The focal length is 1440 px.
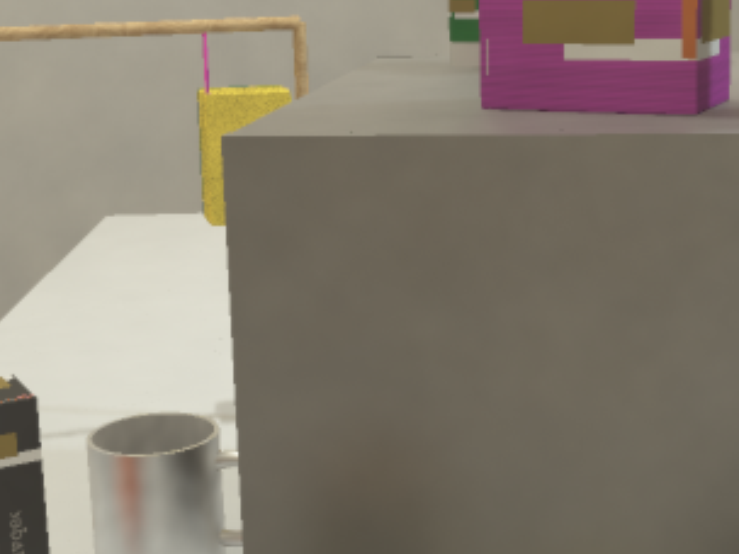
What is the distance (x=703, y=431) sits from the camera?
0.594 m

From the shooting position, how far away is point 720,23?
65.1cm

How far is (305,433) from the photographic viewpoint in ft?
2.049

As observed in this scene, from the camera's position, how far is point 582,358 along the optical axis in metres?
0.596

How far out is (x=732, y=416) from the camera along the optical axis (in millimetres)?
591

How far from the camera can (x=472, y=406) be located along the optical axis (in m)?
0.609
